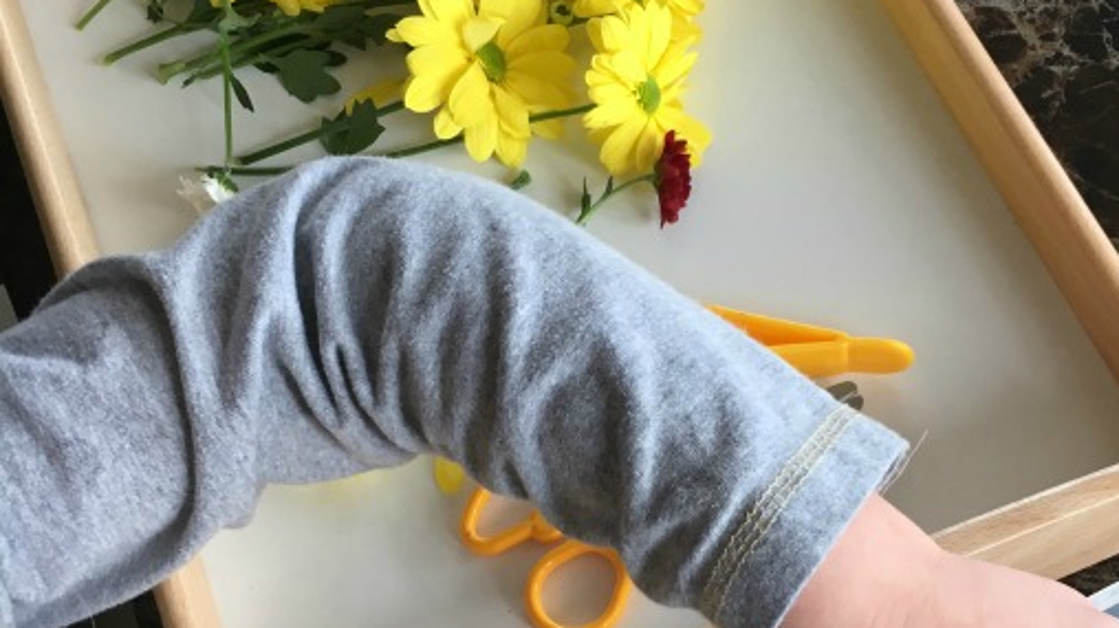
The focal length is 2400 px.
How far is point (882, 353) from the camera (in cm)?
73.9
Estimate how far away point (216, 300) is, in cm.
64.1
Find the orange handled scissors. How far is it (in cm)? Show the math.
Location: (547, 567)
Endpoints: (465, 505), (617, 622)
Span in the image = √((617 - 465)² + (622 - 505)²) = 192 px
Real span ≈ 5.8 cm
Depth = focal length · real span / span in the image = 2400 · 5.8 / 192 = 72.5 cm
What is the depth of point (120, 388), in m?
0.63
